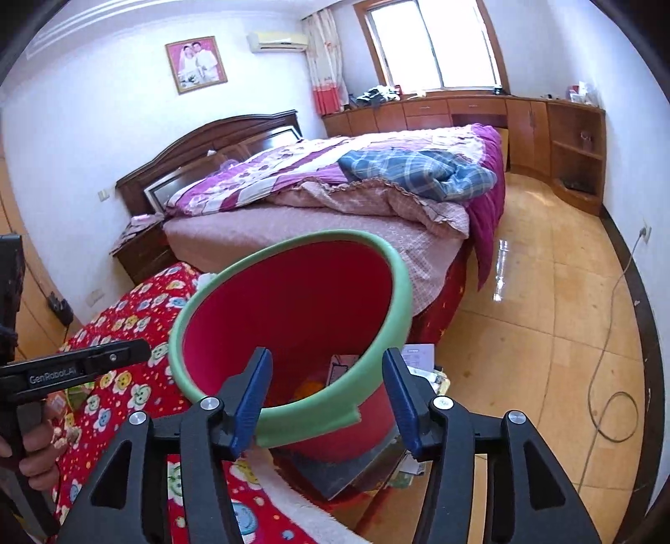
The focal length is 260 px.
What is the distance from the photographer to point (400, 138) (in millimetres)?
1392

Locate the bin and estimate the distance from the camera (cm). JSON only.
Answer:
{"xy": [293, 318], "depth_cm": 38.7}

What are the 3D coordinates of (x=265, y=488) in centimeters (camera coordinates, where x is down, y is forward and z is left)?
(16.2, 15.6, 5.1)

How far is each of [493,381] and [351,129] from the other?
315.0cm

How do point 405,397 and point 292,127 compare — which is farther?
point 292,127

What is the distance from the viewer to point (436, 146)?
103.2 cm

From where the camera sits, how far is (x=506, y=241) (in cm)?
113.3

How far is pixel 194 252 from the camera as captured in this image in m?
1.285

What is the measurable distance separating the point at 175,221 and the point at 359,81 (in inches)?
112.57

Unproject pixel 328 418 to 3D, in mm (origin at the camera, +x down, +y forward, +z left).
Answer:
(87, 155, 1)

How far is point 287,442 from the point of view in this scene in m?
0.156

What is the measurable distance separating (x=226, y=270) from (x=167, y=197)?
1959 millimetres

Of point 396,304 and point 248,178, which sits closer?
point 396,304

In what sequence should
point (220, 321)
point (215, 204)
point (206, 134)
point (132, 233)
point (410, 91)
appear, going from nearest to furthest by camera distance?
point (220, 321) < point (215, 204) < point (132, 233) < point (206, 134) < point (410, 91)

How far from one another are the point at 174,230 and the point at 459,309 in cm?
164.5

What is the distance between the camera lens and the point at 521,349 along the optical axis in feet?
2.200

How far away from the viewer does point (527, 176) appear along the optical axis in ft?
5.812

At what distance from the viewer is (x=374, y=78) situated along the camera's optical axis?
2.468 meters
